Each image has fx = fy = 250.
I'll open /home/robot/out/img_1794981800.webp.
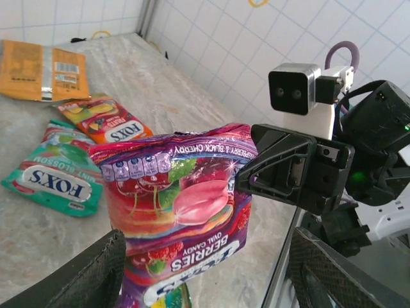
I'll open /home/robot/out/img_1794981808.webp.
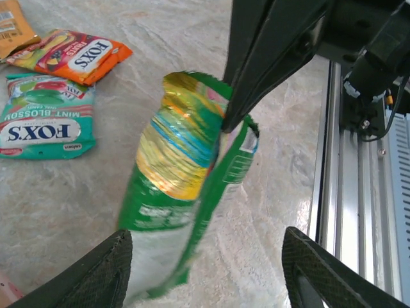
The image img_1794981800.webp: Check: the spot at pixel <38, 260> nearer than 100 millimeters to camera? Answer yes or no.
No.
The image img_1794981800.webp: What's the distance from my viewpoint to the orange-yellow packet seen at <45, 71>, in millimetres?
~500 millimeters.
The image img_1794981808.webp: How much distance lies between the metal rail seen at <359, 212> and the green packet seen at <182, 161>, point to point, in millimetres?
~313 millimeters.
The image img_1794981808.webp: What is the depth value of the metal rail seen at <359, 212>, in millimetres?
~334 millimeters.
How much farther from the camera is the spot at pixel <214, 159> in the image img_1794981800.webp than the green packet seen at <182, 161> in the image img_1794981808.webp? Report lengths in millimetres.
52 millimeters.
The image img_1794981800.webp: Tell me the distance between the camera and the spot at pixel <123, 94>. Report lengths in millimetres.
~610 millimeters.
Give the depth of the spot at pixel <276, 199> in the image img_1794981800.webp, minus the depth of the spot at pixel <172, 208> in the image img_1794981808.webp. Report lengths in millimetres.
101 millimeters.
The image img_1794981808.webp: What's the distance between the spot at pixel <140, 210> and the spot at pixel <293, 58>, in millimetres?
~121 millimeters.
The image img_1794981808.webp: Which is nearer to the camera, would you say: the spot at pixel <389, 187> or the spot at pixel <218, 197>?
The spot at pixel <218, 197>.
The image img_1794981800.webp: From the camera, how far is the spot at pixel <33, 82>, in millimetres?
~467 millimeters.
